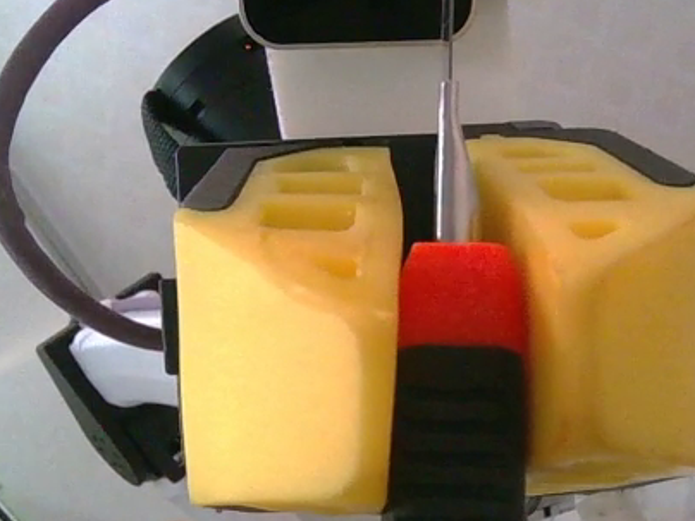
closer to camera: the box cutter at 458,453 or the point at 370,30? The box cutter at 458,453
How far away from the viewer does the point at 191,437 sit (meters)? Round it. 0.07 m
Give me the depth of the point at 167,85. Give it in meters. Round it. 0.21 m
